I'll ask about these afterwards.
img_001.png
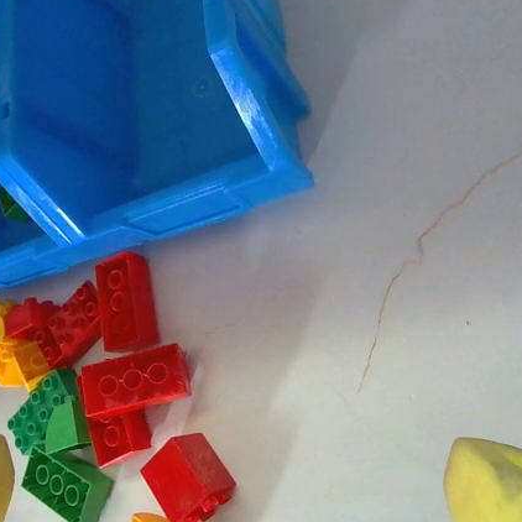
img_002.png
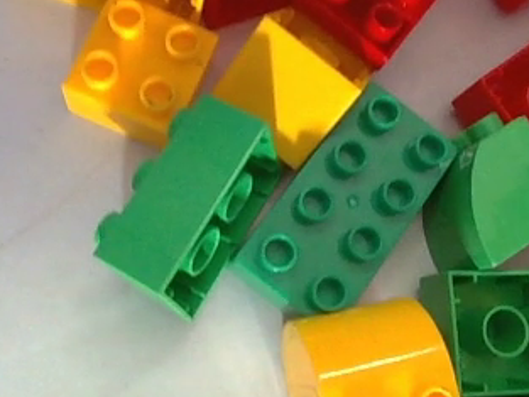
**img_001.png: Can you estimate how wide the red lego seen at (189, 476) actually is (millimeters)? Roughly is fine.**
42 mm

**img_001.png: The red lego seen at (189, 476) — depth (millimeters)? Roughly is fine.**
271 mm

